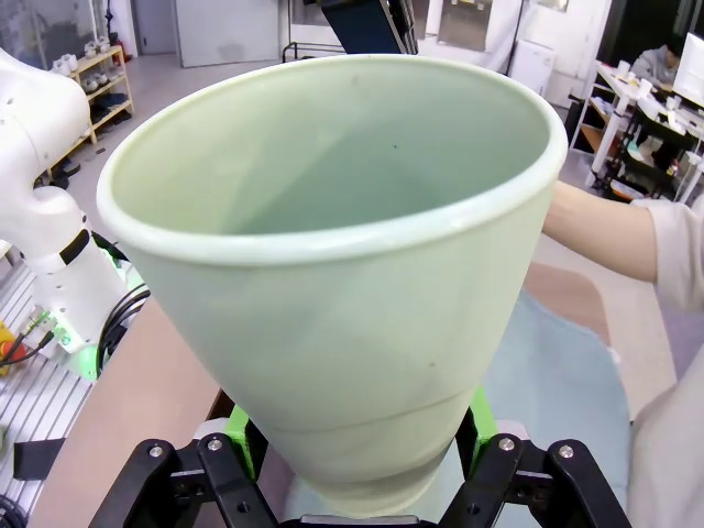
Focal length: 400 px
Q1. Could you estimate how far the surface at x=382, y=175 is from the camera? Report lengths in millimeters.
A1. 116 mm.

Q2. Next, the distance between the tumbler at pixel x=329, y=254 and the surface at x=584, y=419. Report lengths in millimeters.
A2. 448 mm.

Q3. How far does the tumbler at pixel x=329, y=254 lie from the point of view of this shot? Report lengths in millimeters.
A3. 45 mm.

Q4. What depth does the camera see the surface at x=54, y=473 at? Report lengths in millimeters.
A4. 292 mm.

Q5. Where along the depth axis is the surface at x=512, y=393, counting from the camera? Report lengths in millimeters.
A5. 381 mm.

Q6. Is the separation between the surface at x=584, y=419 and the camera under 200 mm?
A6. No.

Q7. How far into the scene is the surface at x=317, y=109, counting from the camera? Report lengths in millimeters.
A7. 105 mm.

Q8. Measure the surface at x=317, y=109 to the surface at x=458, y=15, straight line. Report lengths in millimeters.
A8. 3666 mm.

